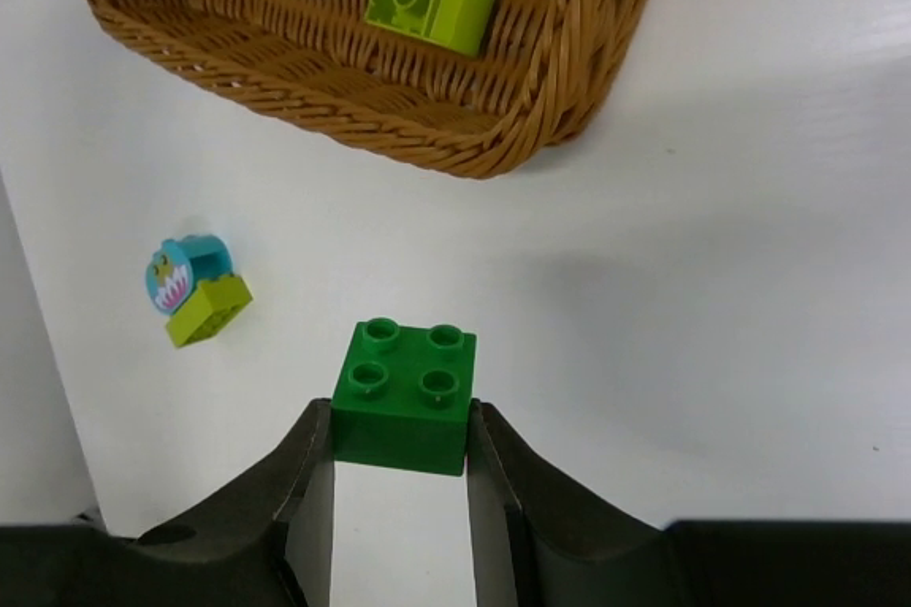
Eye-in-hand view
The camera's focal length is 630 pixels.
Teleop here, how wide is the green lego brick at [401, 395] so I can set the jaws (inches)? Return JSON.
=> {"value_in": 1.2}
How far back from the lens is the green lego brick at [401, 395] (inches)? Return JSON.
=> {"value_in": 5.5}
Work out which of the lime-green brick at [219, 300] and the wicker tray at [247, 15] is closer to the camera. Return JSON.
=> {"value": "wicker tray"}
